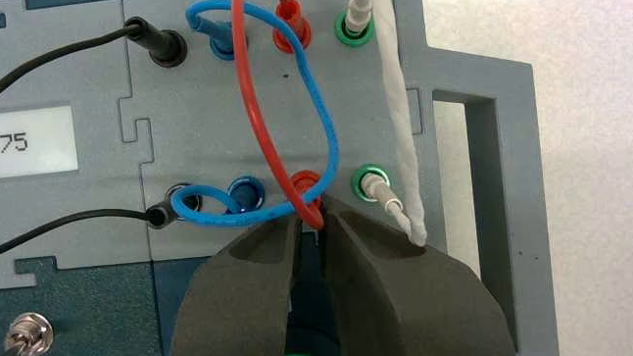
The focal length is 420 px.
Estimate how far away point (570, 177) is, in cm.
23.2
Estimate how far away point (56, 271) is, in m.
0.16
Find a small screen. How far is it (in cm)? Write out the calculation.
Position in the image: (15, 143)
Edges: (10, 112), (17, 175)
Apparent size = sqrt((17 - 10)^2 + (175 - 112)^2) = 63 px
True size: about 2.5 cm
Depth = focal length * true size / apparent size = 420 * 2.5 / 63 = 16.7 cm
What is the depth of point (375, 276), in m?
0.08
